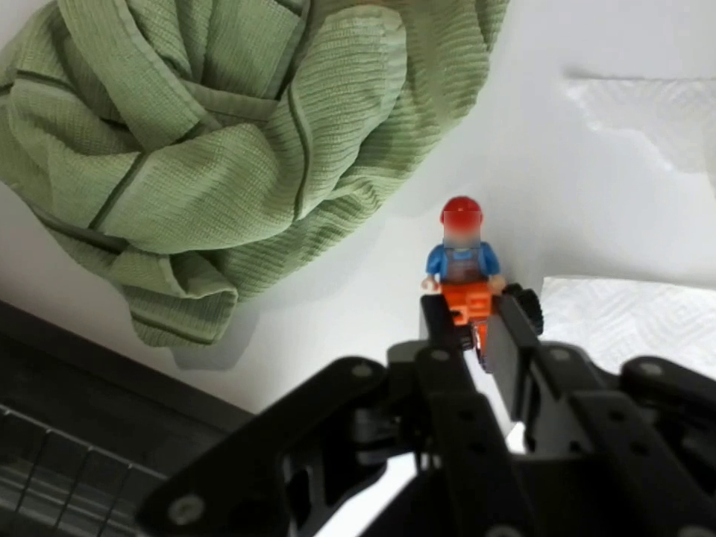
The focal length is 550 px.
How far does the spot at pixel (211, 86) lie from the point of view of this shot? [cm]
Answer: about 30.8 centimeters
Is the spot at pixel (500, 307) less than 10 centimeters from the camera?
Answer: no
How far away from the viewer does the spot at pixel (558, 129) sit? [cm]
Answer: about 33.1 centimeters
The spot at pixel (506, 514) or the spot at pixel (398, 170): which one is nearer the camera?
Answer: the spot at pixel (506, 514)
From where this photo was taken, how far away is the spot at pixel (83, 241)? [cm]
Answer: about 32.7 centimeters
